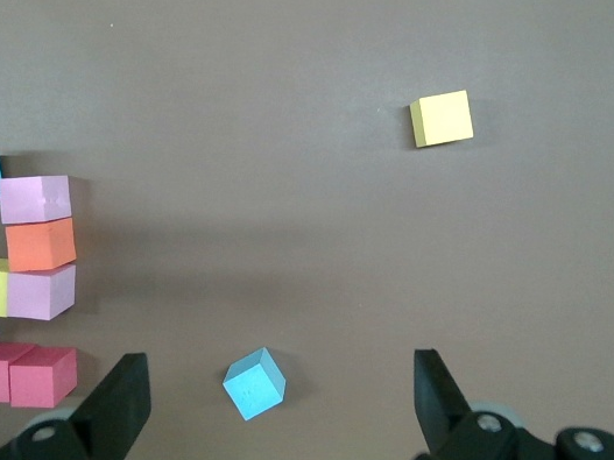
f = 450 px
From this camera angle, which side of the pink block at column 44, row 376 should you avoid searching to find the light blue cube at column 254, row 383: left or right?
left
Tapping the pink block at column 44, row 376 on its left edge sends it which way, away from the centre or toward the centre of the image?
toward the centre
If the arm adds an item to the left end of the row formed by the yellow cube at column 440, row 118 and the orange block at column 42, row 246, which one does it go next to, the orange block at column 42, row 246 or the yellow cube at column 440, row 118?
the orange block
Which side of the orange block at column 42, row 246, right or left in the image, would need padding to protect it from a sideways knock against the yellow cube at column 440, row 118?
right
